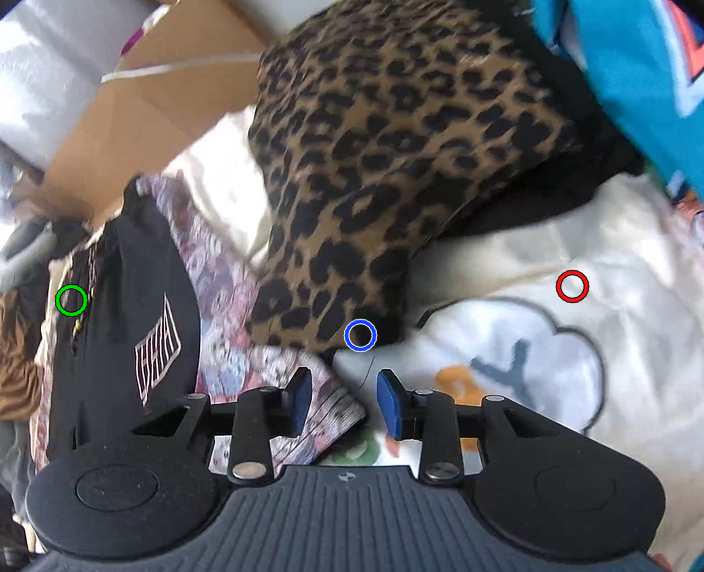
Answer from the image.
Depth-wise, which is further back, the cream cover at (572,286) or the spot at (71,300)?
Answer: The spot at (71,300)
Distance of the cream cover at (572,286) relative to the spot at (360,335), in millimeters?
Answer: 116 mm
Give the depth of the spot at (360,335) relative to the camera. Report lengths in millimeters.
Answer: 161 mm
